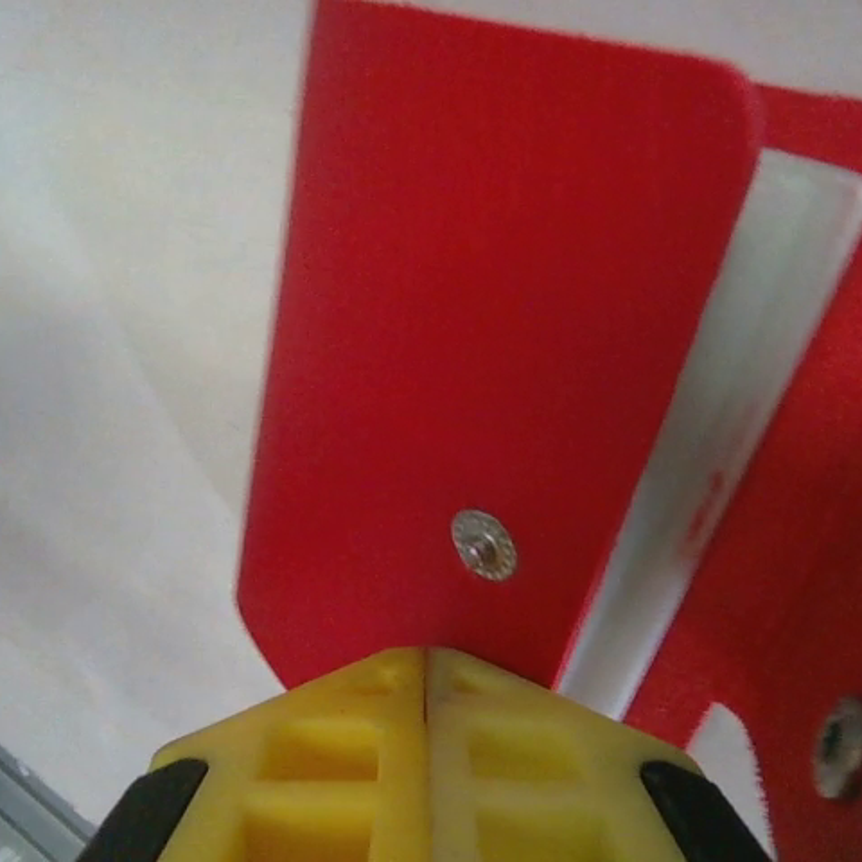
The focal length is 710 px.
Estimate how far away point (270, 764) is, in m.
0.068
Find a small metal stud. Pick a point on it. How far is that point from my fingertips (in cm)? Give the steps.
Where the fingertips would meet: at (425, 683), depth ~ 9.4 cm
Small metal stud: at (483, 546), depth ~ 10.0 cm
Ahead = object depth - fingertip depth = 10.0 - 9.4 = 0.6 cm
Right of the fingertips ~ 0.8 cm
Down from the fingertips ~ -1.7 cm
Total distance = sqrt(ahead**2 + right**2 + down**2) = sqrt(0.6**2 + 0.8**2 + (-1.7)**2) = 2.0 cm
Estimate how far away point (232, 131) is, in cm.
12.0
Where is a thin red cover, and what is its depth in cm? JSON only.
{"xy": [516, 207], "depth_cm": 8.5}
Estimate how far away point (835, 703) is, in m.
0.078
